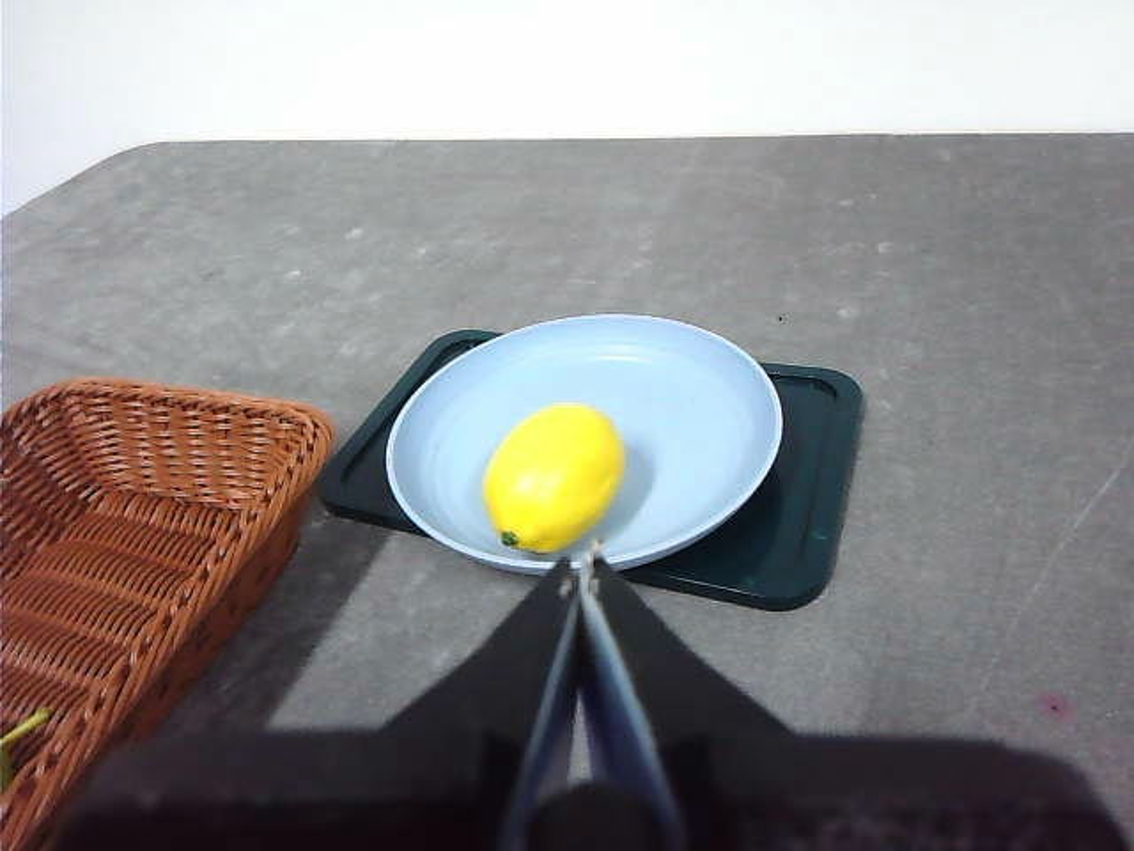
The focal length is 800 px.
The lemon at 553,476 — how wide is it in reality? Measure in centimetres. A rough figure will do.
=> About 7 centimetres
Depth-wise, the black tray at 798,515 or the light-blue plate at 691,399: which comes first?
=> The black tray
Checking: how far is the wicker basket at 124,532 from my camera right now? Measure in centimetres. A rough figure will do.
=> About 42 centimetres
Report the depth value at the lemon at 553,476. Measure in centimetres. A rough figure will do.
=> About 34 centimetres
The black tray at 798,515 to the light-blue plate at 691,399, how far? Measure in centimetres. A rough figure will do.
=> About 9 centimetres
